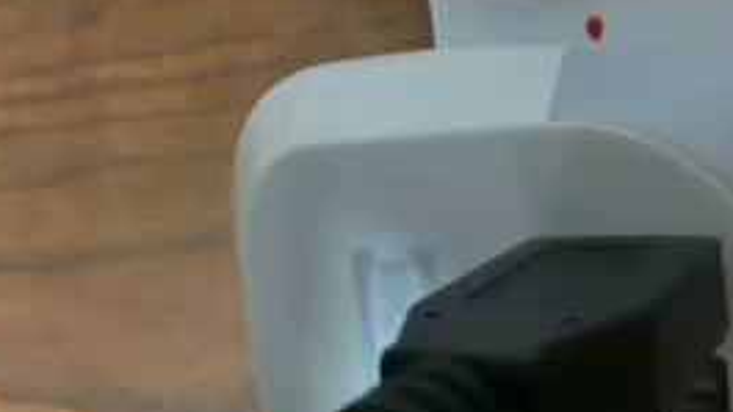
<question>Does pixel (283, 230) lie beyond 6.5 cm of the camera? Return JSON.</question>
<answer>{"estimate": true}</answer>
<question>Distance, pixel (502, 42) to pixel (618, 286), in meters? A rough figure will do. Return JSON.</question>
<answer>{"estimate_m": 0.06}</answer>
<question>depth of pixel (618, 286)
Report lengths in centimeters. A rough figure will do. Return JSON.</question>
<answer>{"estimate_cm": 6}</answer>
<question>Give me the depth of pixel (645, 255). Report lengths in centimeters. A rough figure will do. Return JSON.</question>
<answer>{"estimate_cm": 6}</answer>
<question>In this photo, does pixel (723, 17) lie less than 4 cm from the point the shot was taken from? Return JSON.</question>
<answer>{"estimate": false}</answer>
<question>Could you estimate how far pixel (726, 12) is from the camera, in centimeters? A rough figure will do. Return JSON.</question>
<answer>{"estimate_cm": 9}</answer>
